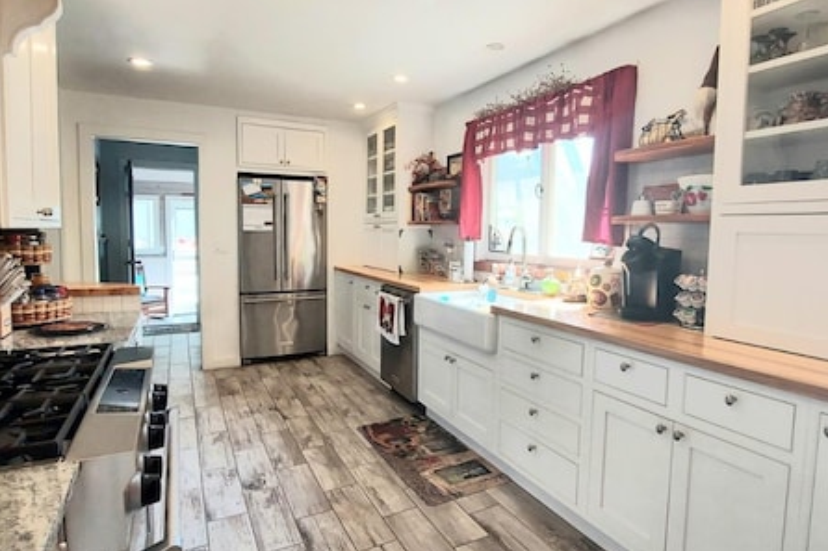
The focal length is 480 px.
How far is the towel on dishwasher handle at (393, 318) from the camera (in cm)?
343.0
